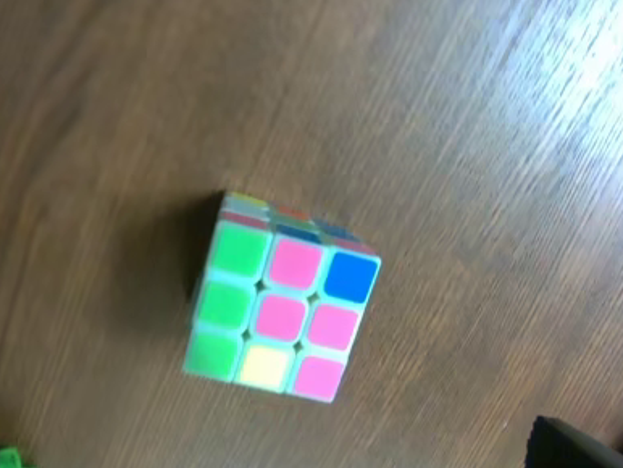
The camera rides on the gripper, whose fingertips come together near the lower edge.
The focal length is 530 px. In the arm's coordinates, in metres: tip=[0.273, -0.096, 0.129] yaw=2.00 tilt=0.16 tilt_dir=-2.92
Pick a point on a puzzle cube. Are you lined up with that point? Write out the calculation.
Puzzle cube: pixel (291, 271)
Spot straight below the gripper: (238, 293)
Gap right in the picture ≈ 0.018 m
Gap up in the picture ≈ 0.007 m
Picture right, in the arm's axes = (cos(yaw), sin(yaw)) = (cos(2.00), sin(2.00)) = (-0.416, 0.909)
Picture up, in the arm's axes = (-sin(yaw), cos(yaw)) = (-0.909, -0.416)
Move = gap right · picture right + gap up · picture up = 0.018 · (-0.416, 0.909) + 0.007 · (-0.909, -0.416) = (-0.014, 0.013) m
Target = tip + move = (0.273, -0.096) + (-0.014, 0.013) = (0.259, -0.083) m
Distance to move = √((-0.014)² + 0.013²) = 0.019 m
Lined up (within 0.02 m)? 0.019 < 0.02, so yes
